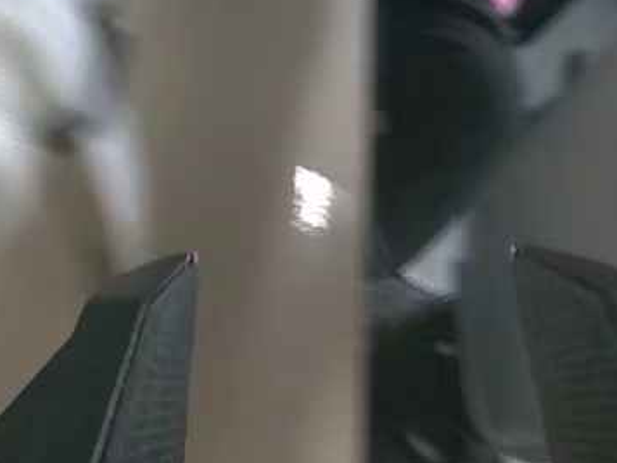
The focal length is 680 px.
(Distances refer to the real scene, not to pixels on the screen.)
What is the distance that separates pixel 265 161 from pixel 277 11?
0.279 ft

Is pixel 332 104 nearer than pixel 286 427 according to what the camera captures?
No

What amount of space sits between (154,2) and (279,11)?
0.215 feet

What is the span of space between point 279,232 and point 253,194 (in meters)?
0.016

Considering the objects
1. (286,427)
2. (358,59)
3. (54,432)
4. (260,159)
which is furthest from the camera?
(358,59)

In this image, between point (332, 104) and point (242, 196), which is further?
point (332, 104)

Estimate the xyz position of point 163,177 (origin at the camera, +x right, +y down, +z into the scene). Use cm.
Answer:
(-4.5, -1.7, 21.2)

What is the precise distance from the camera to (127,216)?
0.641 feet

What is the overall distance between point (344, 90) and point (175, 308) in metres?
0.227

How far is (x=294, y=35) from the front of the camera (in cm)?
29.6

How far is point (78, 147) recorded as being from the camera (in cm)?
19.3

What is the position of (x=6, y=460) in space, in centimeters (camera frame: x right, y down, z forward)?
(-2.7, 2.0, 6.0)

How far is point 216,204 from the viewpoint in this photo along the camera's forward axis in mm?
222

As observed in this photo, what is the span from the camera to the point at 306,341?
220 mm

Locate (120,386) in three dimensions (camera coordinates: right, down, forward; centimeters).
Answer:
(-1.8, 1.5, 6.6)

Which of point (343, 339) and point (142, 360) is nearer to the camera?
point (142, 360)

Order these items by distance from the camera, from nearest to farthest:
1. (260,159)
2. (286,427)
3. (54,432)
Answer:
(54,432), (286,427), (260,159)

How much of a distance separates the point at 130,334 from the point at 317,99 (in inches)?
8.85

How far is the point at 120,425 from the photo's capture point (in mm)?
63

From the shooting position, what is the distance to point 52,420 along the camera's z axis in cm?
6.3

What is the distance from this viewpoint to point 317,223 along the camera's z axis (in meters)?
0.250

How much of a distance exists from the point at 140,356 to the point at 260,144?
18.6cm

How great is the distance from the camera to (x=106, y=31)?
22.4cm
